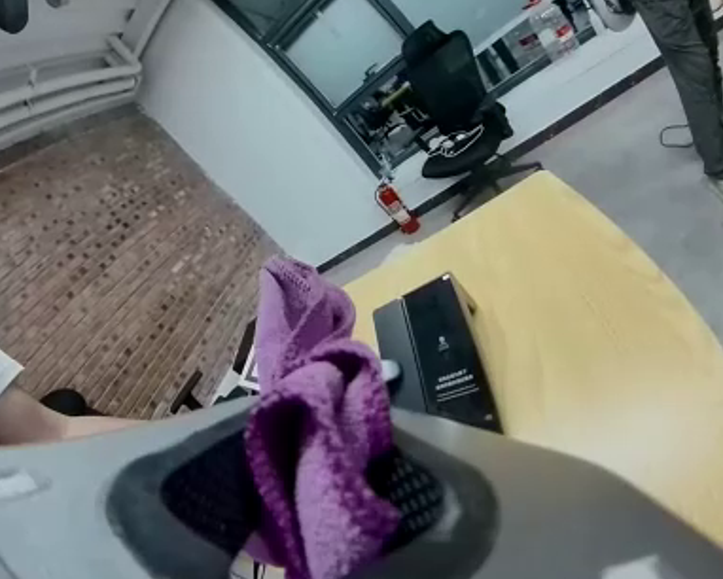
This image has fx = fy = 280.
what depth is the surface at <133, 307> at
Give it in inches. 53.4in
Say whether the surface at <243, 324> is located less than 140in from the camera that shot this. yes
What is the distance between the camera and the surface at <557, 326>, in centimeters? 30.5cm
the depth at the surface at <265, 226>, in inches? 96.1in
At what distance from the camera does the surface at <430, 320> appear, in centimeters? 33.6cm
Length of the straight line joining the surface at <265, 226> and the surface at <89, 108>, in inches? 69.4in
